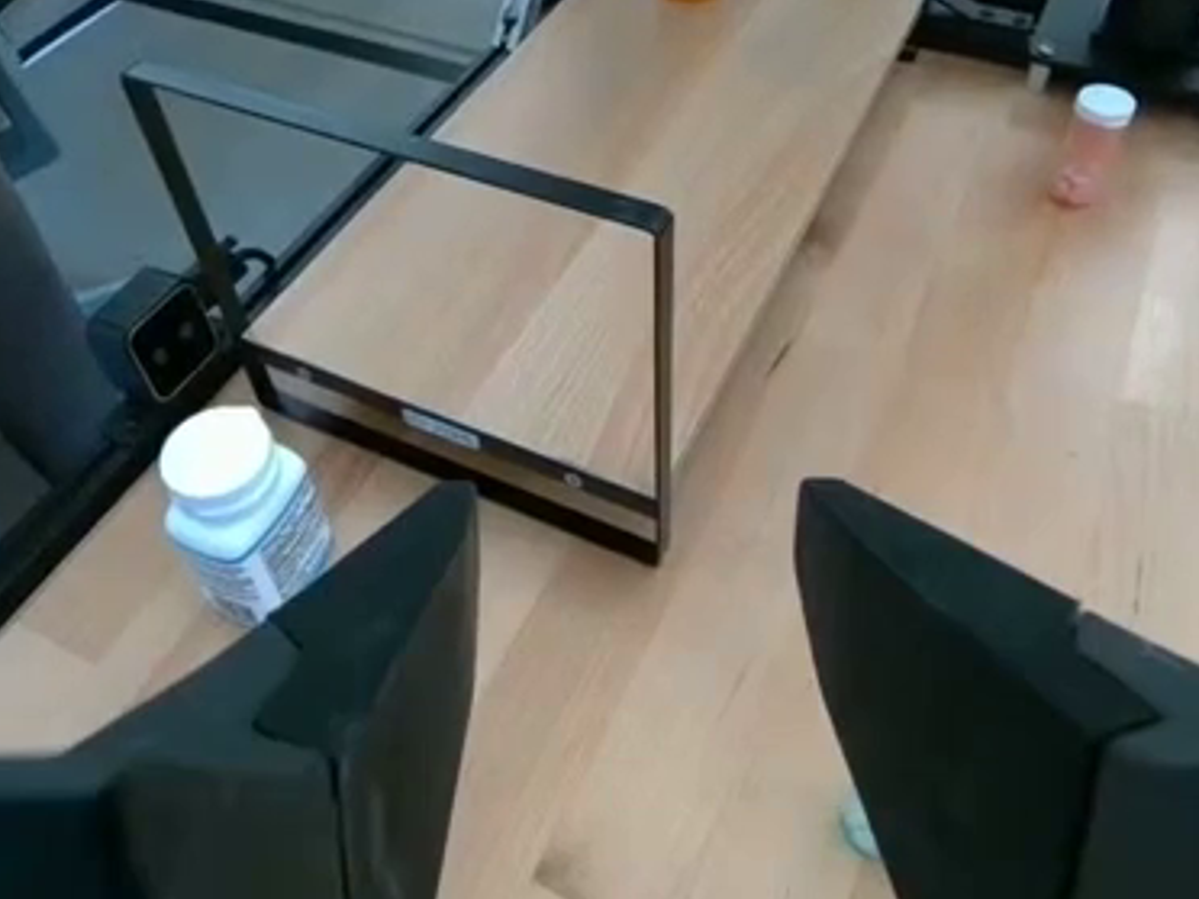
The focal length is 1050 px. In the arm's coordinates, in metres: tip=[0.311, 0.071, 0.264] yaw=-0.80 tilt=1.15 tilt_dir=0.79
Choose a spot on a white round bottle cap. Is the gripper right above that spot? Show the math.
White round bottle cap: pixel (220, 443)
Spot straight below the gripper: below the image
Gap right in the image ≈ -0.139 m
Gap up in the image ≈ 0.174 m
Image right, in the arm's axes = (cos(yaw), sin(yaw)) = (cos(-0.80), sin(-0.80)) = (0.697, -0.717)
Image up, in the arm's axes = (-sin(yaw), cos(yaw)) = (0.717, 0.697)
Move = gap right * image right + gap up * image up = -0.139 * (0.697, -0.717) + 0.174 * (0.717, 0.697) = (0.028, 0.221) m
New position = tip + move = (0.311, 0.071) + (0.028, 0.221) = (0.339, 0.292) m
Length of the move = sqrt(0.028^2 + 0.221^2) = 0.223 m
Lined up (within 0.02 m)? 0.223 >= 0.02, so no
